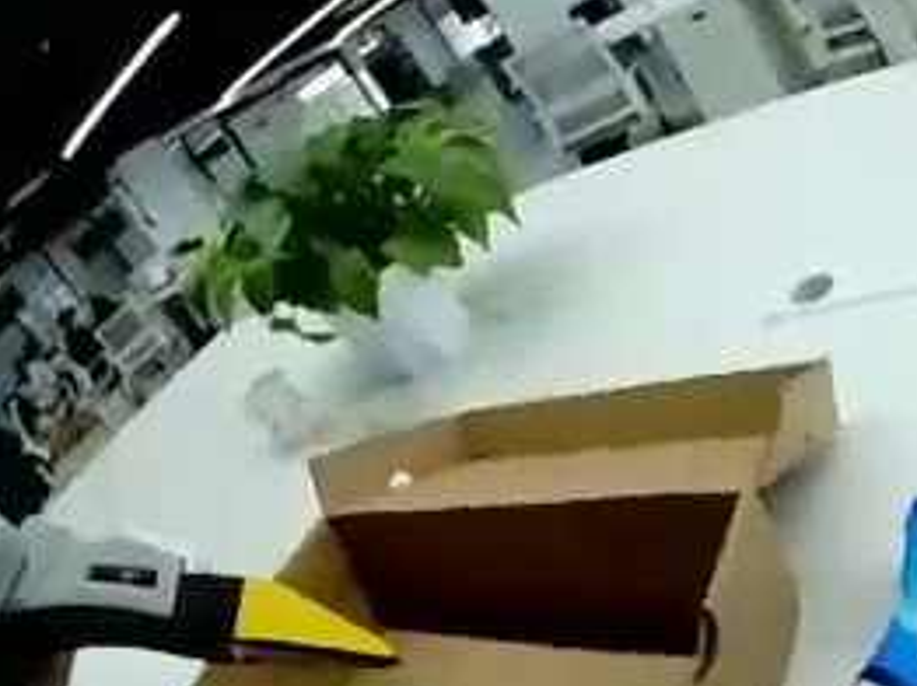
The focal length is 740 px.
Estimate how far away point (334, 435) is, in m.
0.859
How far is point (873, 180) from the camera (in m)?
0.587
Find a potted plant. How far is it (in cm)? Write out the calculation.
Location: (341, 236)
Endpoints: (252, 177), (458, 267)
Apparent span = √((458 − 252)² + (267 − 177)²) = 225 px
Physical span ≈ 23.5 cm
Depth = focal length × physical span ÷ apparent span = 740 × 23.5 ÷ 225 = 77.3 cm
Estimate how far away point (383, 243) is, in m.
0.733
